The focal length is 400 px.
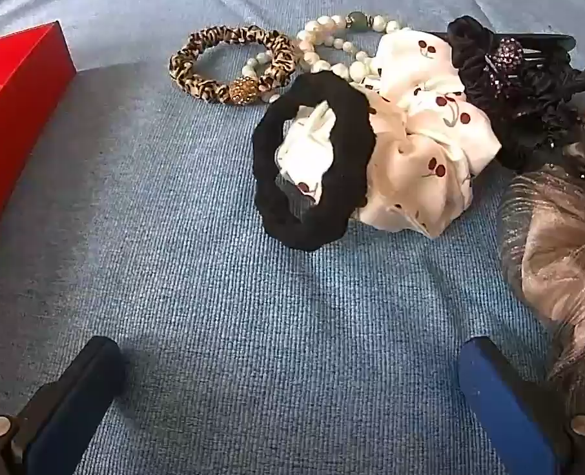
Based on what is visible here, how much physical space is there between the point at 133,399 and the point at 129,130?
0.113 meters

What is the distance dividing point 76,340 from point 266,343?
0.197ft

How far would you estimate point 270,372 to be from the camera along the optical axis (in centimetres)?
10.4

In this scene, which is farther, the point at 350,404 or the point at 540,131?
the point at 540,131

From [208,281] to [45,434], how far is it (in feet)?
0.223

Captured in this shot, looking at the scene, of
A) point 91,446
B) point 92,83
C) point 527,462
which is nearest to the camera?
point 527,462

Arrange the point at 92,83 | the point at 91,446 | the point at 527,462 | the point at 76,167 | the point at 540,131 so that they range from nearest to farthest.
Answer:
1. the point at 527,462
2. the point at 91,446
3. the point at 540,131
4. the point at 76,167
5. the point at 92,83

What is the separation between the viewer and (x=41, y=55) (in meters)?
0.154

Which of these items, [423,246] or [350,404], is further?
[423,246]

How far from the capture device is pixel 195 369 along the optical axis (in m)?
0.104

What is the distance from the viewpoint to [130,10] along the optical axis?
0.231 m

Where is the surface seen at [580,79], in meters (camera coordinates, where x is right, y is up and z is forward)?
(0.131, 0.071, 0.134)

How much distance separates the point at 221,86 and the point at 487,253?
5.03 inches

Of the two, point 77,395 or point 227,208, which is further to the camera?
point 227,208

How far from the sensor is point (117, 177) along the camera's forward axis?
14.4 centimetres

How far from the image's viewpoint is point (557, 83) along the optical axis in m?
0.130

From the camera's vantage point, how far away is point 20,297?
115mm

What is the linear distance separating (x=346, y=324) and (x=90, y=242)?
0.092 metres

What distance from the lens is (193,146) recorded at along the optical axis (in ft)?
0.498

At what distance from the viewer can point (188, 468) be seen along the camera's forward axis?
0.088m

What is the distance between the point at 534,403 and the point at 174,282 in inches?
4.12

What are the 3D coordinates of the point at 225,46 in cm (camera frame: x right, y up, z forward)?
(-3.5, 10.1, 19.1)

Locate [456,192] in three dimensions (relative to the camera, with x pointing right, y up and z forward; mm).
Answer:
(52, 14, 118)
